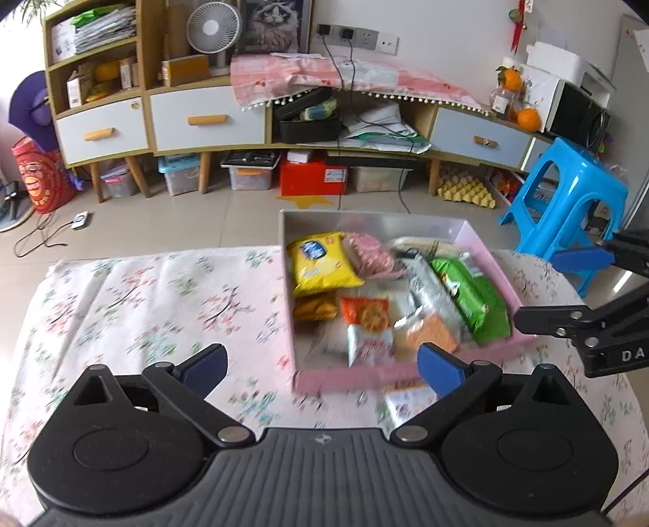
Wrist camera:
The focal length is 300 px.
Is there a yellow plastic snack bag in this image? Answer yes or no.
Yes.

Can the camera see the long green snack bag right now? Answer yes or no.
Yes.

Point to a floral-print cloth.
x=142, y=300

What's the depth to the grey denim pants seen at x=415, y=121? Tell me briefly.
The camera can't see the grey denim pants from here.

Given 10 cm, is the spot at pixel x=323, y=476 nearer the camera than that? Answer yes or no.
Yes.

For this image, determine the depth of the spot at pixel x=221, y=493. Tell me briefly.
The camera sees the spot at pixel x=221, y=493 at a depth of 4.2 cm.

